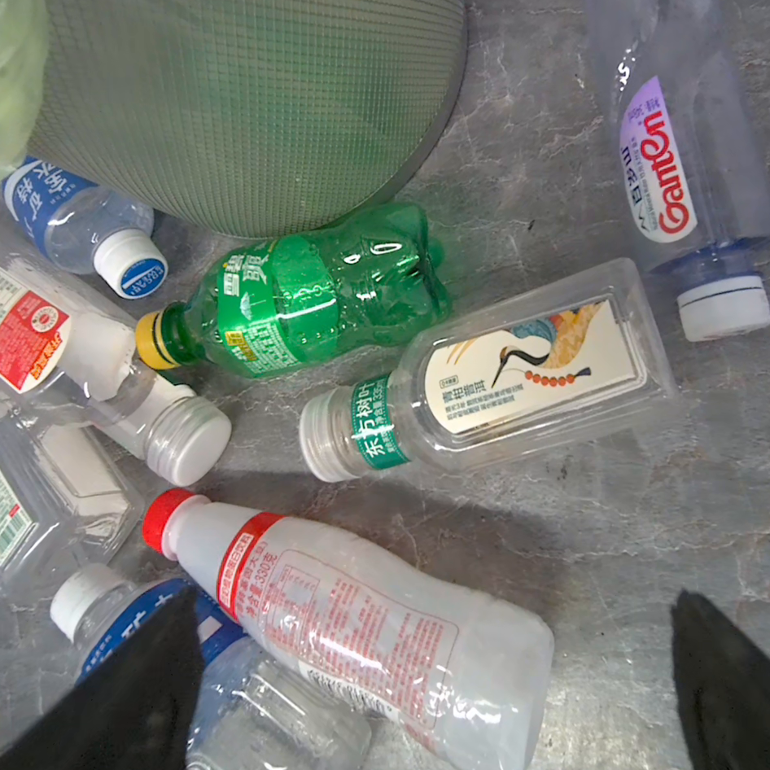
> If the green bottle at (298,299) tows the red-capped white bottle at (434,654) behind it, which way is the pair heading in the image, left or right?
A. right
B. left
B. left
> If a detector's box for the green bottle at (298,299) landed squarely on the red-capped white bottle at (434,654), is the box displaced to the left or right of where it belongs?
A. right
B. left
A. right
